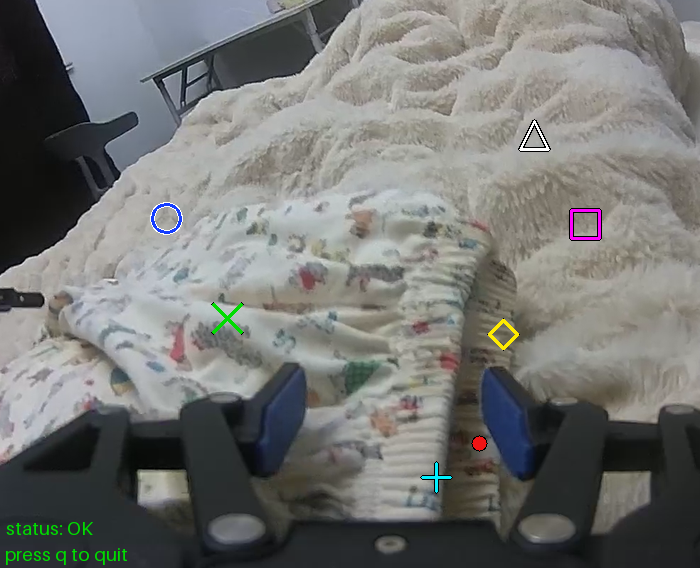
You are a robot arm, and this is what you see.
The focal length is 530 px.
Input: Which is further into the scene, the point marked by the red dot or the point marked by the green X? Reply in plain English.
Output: The point marked by the green X is deeper.
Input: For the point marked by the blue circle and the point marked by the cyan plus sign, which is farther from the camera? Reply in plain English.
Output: I'd go with the point marked by the blue circle.
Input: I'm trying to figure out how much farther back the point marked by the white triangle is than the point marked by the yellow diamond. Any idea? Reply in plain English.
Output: It's 13.2 cm farther away.
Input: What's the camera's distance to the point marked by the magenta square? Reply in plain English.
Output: It's roughly 24.6 cm from the lens.
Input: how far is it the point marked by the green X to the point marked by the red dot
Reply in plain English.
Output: Close to 10.2 cm.
